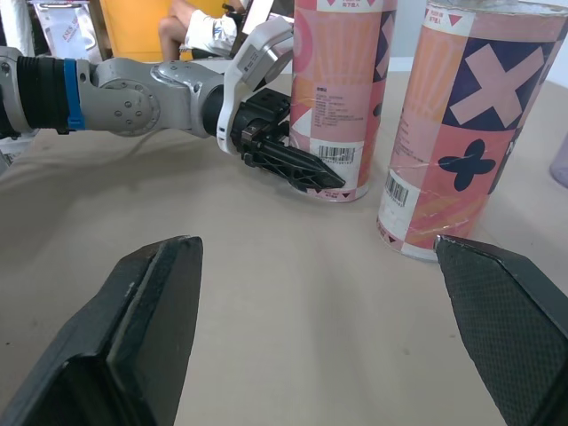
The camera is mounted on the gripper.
Going by depth from the camera, is the surface at [374, 249] the nearer one relative to the surface at [207, 105]?
A: No B: Yes
B
Is the surface at [493, 223] further away from the camera than the surface at [453, 148]?
A: Yes B: No
A
Looking at this photo, would you say the surface at [233, 259] is nearer to the camera than the surface at [280, 363]?
A: No B: Yes
A
What depth does the camera see the surface at [317, 160] at?
A: 42.5 cm B: 26.2 cm C: 16.1 cm
B
